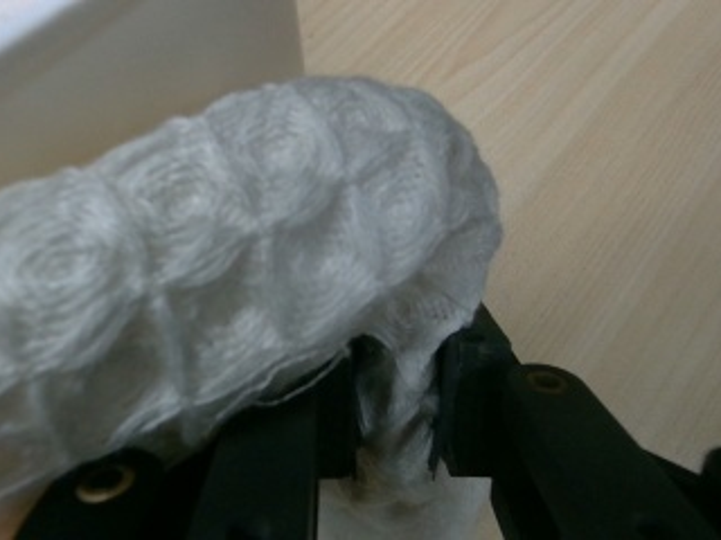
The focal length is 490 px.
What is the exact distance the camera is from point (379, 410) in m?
0.082

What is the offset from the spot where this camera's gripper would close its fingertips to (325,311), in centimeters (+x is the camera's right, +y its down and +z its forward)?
(-1.0, -0.2, -4.7)

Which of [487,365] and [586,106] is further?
[586,106]

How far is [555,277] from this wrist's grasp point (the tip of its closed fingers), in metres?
0.100

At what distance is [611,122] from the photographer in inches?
8.47

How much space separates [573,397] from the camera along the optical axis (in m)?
0.069

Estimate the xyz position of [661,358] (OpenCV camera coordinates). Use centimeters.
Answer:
(10.6, 3.1, 17.5)

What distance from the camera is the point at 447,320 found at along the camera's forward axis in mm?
81

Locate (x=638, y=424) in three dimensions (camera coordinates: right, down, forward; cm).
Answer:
(9.3, 5.2, 16.6)

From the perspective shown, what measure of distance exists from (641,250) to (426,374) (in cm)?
14.8

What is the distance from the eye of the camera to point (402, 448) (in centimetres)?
8.4

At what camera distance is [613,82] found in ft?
0.733

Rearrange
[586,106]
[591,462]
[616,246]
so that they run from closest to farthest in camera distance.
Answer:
[591,462]
[616,246]
[586,106]

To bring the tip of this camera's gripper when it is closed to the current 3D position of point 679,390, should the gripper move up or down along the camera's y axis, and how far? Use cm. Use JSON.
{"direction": "down", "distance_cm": 3.4}

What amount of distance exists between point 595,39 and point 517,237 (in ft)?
0.380

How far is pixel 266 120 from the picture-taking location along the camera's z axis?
0.063m

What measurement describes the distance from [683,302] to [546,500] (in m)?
0.160

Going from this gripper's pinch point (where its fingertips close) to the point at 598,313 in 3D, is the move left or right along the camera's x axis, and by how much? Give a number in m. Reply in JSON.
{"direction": "right", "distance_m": 0.082}

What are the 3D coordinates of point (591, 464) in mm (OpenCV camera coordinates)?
(26, 22, 56)

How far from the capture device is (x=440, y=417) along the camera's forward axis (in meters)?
0.082

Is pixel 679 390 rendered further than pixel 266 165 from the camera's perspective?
Yes

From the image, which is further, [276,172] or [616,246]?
[616,246]

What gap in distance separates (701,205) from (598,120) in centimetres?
5.4

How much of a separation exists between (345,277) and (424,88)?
182 mm

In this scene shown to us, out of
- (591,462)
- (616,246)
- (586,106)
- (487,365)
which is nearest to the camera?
(591,462)

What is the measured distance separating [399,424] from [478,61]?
199 mm

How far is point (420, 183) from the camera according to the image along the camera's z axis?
0.228 feet
